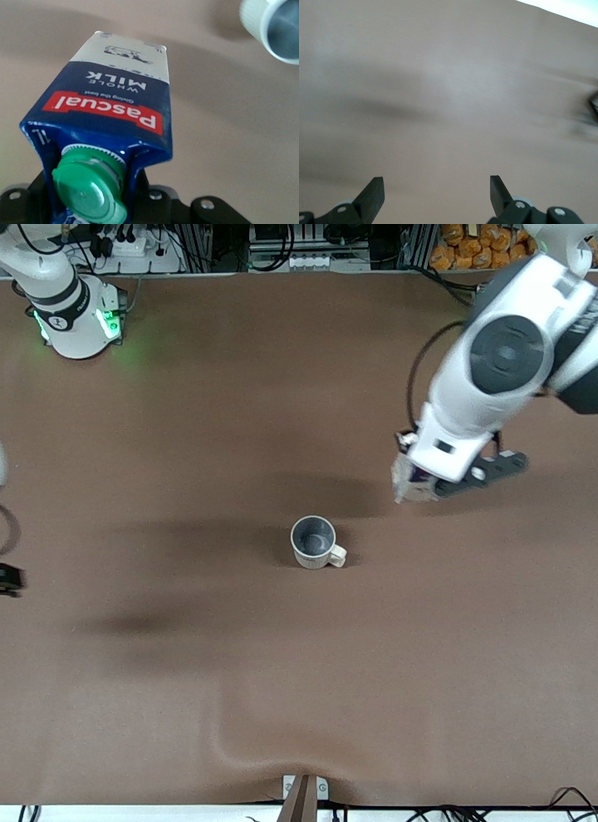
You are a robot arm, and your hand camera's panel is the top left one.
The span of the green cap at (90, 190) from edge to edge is 2.8 cm.
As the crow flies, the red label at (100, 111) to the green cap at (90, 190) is 3.1 cm.
